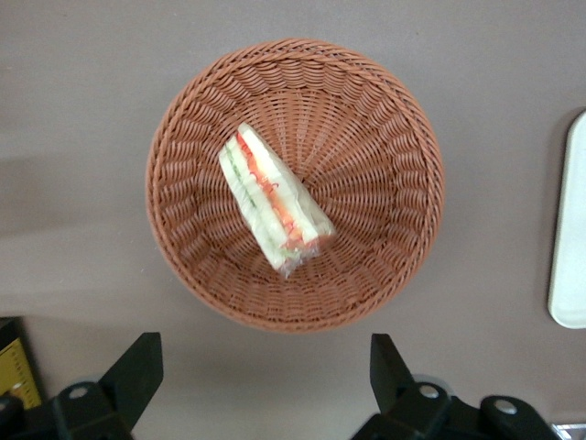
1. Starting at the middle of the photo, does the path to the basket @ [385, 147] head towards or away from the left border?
Away from
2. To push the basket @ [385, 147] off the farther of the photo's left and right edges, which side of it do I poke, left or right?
Right
